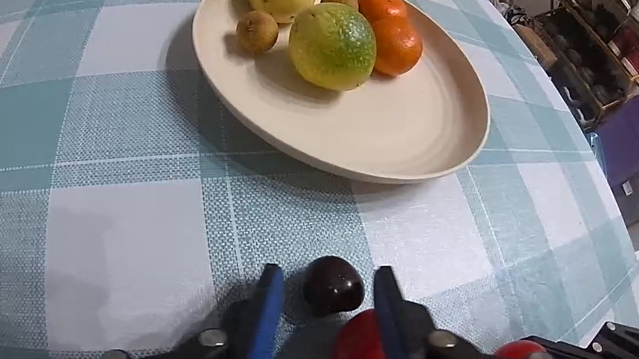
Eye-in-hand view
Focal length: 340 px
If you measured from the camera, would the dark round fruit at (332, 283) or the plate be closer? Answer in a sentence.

The dark round fruit is in front.

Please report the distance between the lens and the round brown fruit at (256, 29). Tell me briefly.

7.7 inches, roughly.

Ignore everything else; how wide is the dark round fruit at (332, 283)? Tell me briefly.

Roughly 1.0 inches.

